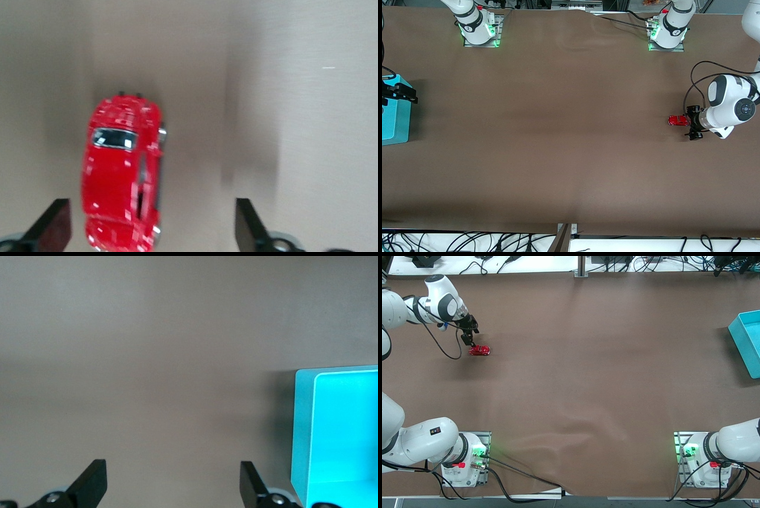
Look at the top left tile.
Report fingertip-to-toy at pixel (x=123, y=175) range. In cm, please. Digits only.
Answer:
2.7
